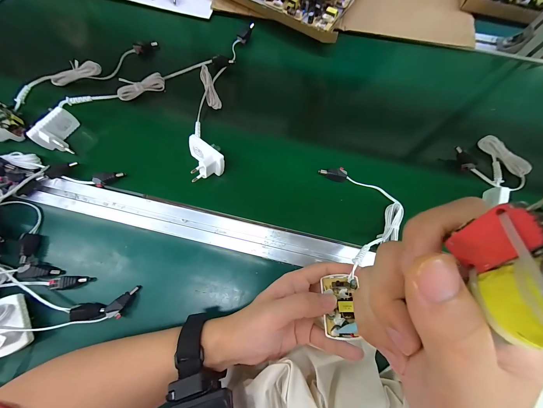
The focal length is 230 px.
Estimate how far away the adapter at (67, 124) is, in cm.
35.5
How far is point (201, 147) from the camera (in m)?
0.334
